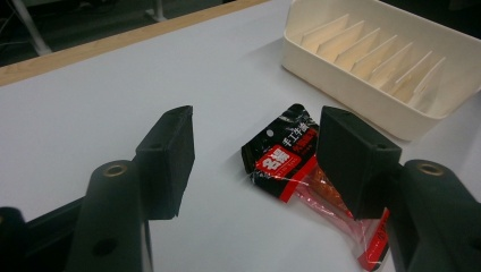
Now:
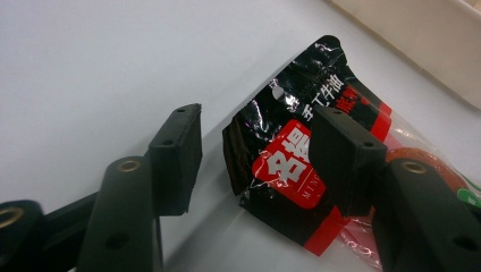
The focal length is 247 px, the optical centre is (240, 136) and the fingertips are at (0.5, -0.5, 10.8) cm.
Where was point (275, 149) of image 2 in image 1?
[266, 157]
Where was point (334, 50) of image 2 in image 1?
[301, 111]
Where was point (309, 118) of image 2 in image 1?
[286, 144]
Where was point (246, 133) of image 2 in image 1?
[253, 150]
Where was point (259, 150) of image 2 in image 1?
[259, 157]
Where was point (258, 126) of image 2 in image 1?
[258, 147]
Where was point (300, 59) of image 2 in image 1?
[282, 115]
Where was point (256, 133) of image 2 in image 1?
[258, 150]
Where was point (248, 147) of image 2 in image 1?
[253, 155]
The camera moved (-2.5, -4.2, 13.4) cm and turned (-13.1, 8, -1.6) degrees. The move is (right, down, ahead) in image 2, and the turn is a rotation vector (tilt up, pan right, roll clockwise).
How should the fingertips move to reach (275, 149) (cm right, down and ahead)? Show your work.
Same point in image 1: (266, 157)
Lens distortion: small
Corrected for the turn = (266, 157) rotated by (13.1, -8, 1.6) degrees = (232, 100)
Disparity in y = 100 - 149 = -49 px
Pixels from centre = 100 - 136 = -36 px
Depth = (focal length * move down - pixels from centre * move ahead) / disparity = (247 * (-4.2) - (-36) * 13.4) / (-49) = (-1037.4 - (-482.4)) / (-49) = -555 / (-49) = 11.3 cm
Right of the camera = (x - centre x) * depth / focal length = (275 - 240) * 11.3 / 247 = 1.6 cm
Down from the camera = (y - centre y) * depth / focal length = (149 - 136) * 11.3 / 247 = 0.6 cm
From the fingertips = (right, down, depth) - fingertips = (1.6, 0.6, 11.3) - (0.5, -0.5, 10.8) = (1.1, 1.1, 0.5) cm
Is that point where the fingertips would close? maybe
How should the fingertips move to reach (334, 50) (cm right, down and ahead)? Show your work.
Same point in image 1: (301, 111)
Lens distortion: small
Corrected for the turn = (301, 111) rotated by (13.1, -8, 1.6) degrees = (269, 54)
Disparity in x = 269 - 334 = -65 px
Pixels from centre = 269 - 240 = 29 px
Depth = (focal length * move right - pixels from centre * move ahead) / disparity = (247 * (-2.5) - 29 * 13.4) / (-65) = (-617.5 - 388.6) / (-65) = -1006.1 / (-65) = 15.5 cm
Right of the camera = (x - centre x) * depth / focal length = (334 - 240) * 15.5 / 247 = 5.9 cm
Down from the camera = (y - centre y) * depth / focal length = (50 - 136) * 15.5 / 247 = -5.4 cm
From the fingertips = (right, down, depth) - fingertips = (5.9, -5.4, 15.5) - (0.5, -0.5, 10.8) = (5.4, -4.9, 4.7) cm
Is that point where the fingertips would close? no
